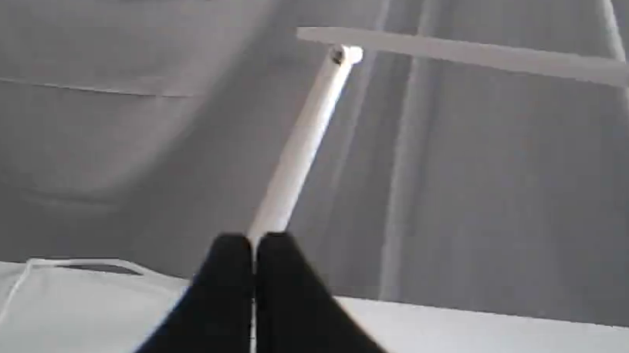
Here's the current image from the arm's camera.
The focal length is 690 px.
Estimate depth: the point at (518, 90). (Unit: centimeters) 134.0
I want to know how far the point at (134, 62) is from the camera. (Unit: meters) 1.225
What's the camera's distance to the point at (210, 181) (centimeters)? 129.6
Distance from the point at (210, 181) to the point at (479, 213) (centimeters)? 51.7
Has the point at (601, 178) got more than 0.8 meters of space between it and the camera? yes
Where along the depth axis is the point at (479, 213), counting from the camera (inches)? 54.3
